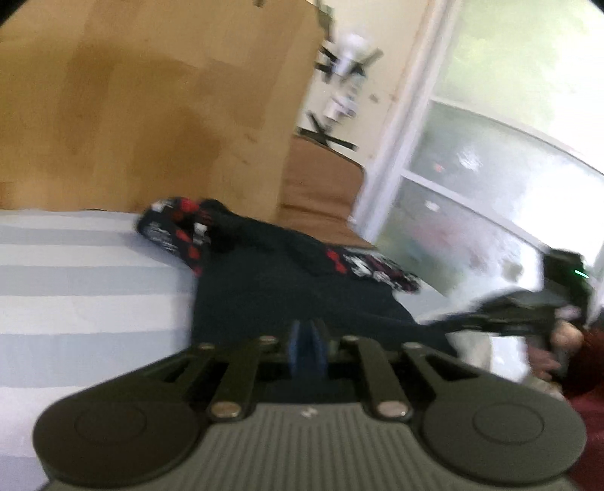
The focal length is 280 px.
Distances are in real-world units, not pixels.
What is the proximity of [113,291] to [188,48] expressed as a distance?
408 millimetres

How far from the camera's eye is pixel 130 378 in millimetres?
63

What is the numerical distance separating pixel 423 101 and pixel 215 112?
2.003 ft

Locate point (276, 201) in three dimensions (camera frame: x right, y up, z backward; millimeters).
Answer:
(-60, 103, -653)

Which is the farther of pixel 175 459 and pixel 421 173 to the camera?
pixel 421 173

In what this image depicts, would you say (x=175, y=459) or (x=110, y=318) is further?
(x=110, y=318)

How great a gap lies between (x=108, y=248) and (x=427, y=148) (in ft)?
2.678

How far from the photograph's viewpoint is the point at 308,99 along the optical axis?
23.65 inches

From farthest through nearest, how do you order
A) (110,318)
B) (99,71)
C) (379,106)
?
(379,106)
(99,71)
(110,318)

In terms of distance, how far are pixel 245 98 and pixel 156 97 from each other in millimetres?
178

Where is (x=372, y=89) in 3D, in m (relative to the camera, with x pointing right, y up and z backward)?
(0.192, 0.436, -0.691)

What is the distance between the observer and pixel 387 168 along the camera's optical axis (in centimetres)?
82.1

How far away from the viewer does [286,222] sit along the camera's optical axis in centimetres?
68.6

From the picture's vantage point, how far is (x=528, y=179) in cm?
56.7

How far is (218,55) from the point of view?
16.51 inches

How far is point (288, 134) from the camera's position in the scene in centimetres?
60.1

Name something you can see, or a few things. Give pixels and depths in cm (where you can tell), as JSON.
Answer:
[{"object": "small navy cloth garment", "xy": [287, 287]}, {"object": "grey-and-white striped bedcover", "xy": [83, 271], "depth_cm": 28.9}]

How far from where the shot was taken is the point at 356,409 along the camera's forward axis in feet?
0.188
